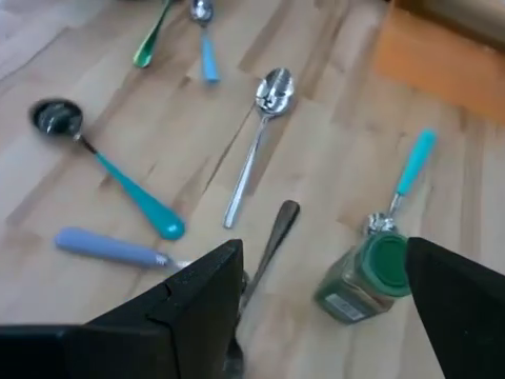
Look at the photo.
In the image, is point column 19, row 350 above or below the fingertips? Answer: Point column 19, row 350 appears below the fingertips in the image.
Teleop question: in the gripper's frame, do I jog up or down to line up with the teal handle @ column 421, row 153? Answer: For pointing at the teal handle @ column 421, row 153, the required vertical shift in the end effector's frame is down.
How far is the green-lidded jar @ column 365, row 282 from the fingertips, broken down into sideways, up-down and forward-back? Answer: For the tool tip to get to the green-lidded jar @ column 365, row 282, move it 1.4 in to the right, 3.0 in down and 3.6 in forward.
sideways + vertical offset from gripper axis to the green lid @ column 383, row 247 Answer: The in-plane displacement from the gripper axis to the green lid @ column 383, row 247 amounts to 1.9 in to the right and 2.2 in down.
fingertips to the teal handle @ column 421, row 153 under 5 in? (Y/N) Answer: N
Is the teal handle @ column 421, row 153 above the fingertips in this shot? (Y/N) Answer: Y.
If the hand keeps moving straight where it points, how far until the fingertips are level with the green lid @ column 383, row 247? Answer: The remaining forward travel before the fingers are even with the green lid @ column 383, row 247 is 4.0 in.
